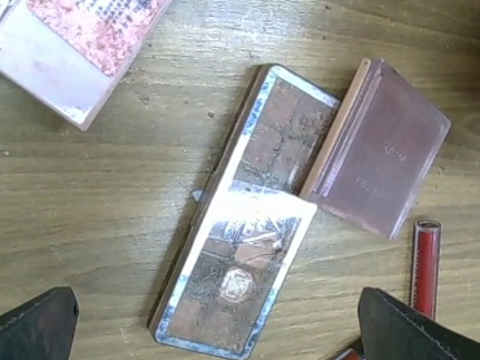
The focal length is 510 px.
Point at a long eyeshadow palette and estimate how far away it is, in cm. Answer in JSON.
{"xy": [236, 242], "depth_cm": 22.5}
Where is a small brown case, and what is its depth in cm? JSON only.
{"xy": [383, 146], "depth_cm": 23.2}
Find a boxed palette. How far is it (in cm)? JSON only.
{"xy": [98, 3], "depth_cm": 16.5}
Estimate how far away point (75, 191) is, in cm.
20.1
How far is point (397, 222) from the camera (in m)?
0.257
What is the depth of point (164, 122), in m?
0.208
